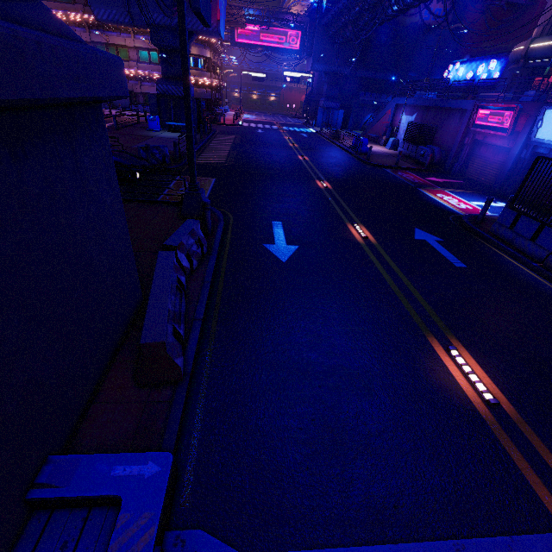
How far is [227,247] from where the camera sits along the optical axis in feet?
26.7

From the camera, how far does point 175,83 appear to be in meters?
24.2

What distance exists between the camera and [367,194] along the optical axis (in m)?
14.5

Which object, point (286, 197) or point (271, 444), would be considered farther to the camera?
point (286, 197)

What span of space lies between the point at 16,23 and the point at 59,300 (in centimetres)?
253

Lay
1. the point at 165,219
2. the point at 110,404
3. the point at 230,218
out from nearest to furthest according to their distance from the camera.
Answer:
the point at 110,404 → the point at 165,219 → the point at 230,218

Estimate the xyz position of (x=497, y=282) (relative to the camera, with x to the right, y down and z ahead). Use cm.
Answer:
(637, 19, 795)

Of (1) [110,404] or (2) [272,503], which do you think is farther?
(1) [110,404]

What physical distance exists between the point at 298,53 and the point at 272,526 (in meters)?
70.1

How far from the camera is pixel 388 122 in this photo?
31.0 m

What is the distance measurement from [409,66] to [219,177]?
42.6 m

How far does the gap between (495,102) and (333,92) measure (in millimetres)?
30643

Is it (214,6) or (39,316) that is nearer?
(39,316)

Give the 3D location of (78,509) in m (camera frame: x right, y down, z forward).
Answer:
(-2.01, 2.38, 2.81)

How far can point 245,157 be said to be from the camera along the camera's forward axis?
19547 mm

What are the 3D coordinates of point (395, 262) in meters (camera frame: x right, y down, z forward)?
(3.62, -0.41, 8.38)

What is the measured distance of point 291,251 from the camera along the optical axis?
8.35 meters

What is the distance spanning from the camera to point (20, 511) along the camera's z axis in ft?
8.58

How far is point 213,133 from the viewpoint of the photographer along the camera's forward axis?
27.2 meters

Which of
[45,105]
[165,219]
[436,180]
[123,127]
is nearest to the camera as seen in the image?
[45,105]

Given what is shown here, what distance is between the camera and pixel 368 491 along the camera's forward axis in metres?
3.35

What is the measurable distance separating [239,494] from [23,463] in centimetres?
219

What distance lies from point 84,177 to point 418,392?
583 cm
